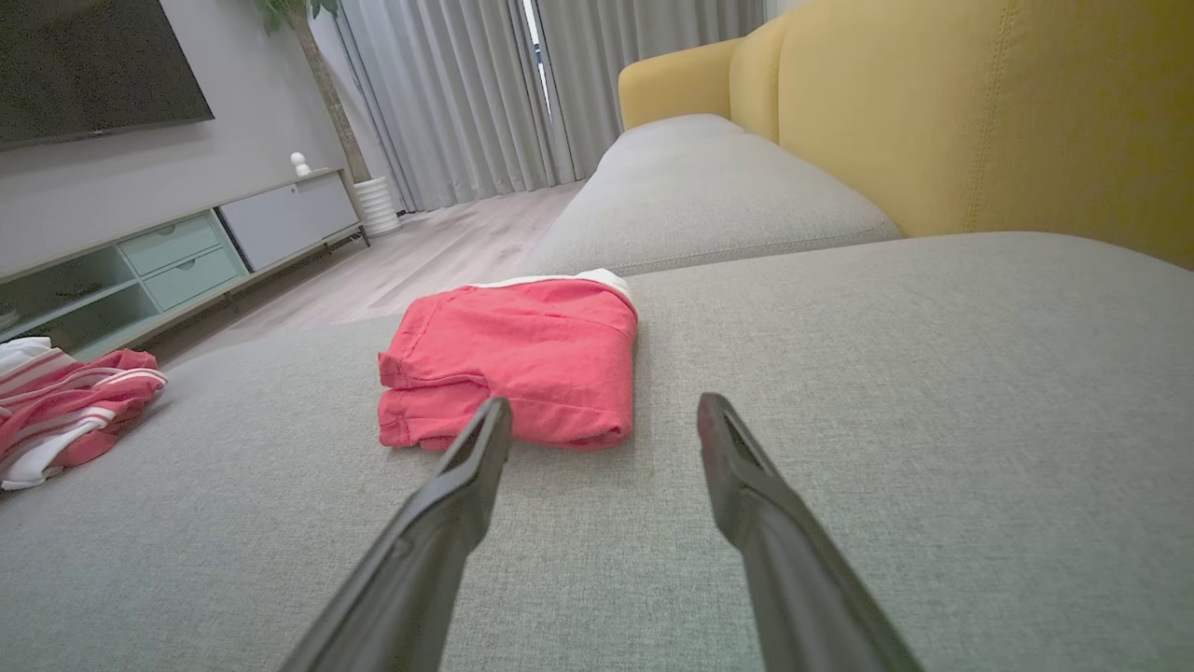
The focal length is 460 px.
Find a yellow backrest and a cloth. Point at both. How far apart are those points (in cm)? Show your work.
Yellow backrest: pixel (992, 110), depth ≈ 46.4 cm
Cloth: pixel (524, 339), depth ≈ 27.6 cm
Offset across the image ≈ 52.7 cm
Depth offset = 46.4 - 27.6 = 18.8 cm
Distance = sqrt(offset across the image^2 + depth offset^2) = sqrt(52.7^2 + 18.8^2) = 56.0 cm
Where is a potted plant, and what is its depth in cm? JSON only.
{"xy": [367, 185], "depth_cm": 301.4}
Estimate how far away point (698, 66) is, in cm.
235.1
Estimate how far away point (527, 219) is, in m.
2.65
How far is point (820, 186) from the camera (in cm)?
71.7
